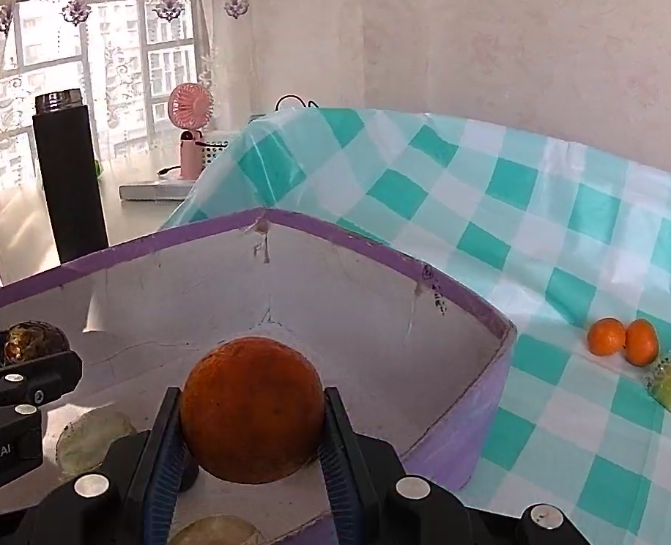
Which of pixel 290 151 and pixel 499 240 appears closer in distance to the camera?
pixel 290 151

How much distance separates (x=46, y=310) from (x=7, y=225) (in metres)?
0.488

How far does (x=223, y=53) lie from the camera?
42.40 inches

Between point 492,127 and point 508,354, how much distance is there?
428 mm

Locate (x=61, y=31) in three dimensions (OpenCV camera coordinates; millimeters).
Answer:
(-590, -565, 778)

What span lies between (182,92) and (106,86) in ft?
1.667

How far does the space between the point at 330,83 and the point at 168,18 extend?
44.7cm

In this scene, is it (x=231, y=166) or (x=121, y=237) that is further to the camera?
(x=121, y=237)

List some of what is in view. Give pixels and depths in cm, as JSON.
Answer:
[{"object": "box", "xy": [469, 297], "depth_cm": 26.2}, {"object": "teal checked tablecloth", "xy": [579, 502], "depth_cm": 25.2}, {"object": "large orange", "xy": [253, 410], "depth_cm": 10.0}]

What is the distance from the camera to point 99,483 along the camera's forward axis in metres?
0.067

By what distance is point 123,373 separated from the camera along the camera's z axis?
13.53 inches

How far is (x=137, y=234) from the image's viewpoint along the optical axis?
0.584 metres

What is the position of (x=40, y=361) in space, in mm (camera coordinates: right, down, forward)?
(-116, 36, 149)

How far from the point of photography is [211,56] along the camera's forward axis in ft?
3.661

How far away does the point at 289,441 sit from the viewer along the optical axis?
10.2 centimetres

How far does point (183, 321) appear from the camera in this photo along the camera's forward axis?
1.218 ft

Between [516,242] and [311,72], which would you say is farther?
[311,72]

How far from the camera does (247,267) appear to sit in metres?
0.391
